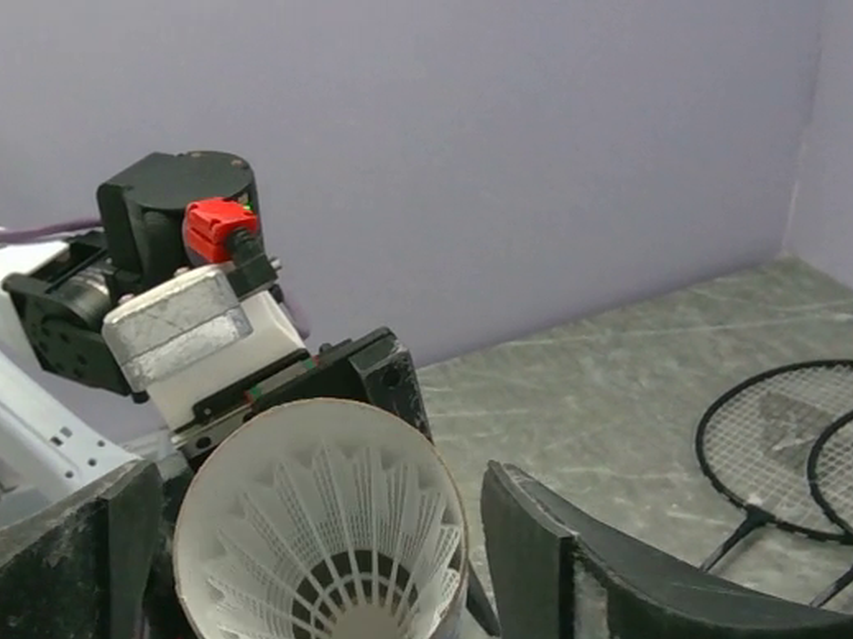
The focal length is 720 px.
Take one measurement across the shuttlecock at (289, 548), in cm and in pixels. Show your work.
Physical size ≈ 6.5 cm
Edge pixels: (174, 541), (466, 559)
Apparent size = √((466 - 174)² + (559 - 541)²) = 293 px
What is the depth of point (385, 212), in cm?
75.6
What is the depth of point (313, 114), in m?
0.688
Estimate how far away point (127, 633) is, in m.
0.130
